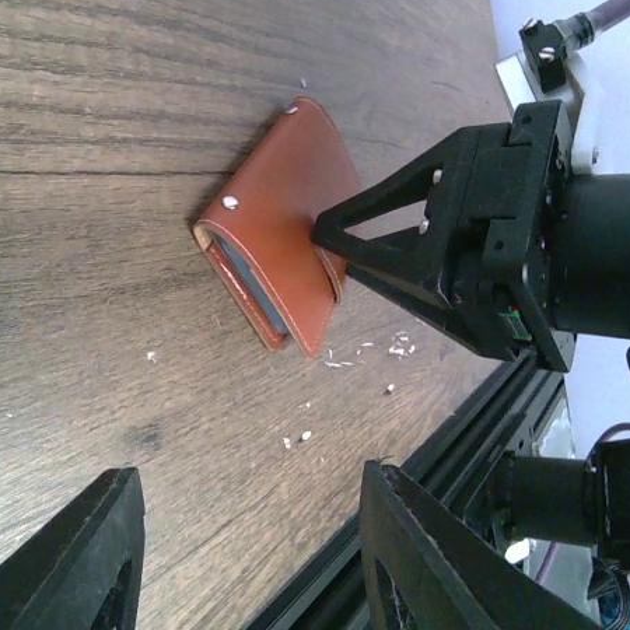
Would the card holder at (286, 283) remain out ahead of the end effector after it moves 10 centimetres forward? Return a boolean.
true

